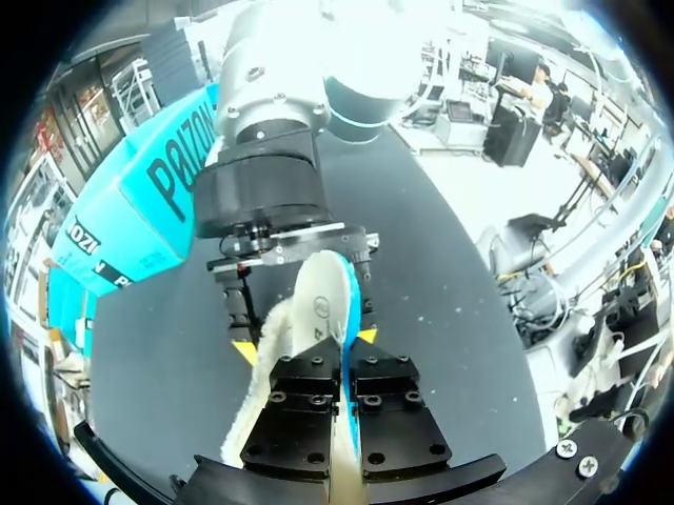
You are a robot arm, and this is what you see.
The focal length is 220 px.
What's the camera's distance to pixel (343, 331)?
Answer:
108 mm
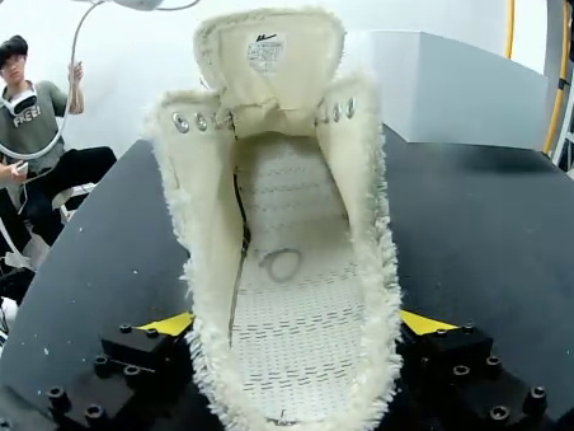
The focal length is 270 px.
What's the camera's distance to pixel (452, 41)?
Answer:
218 mm
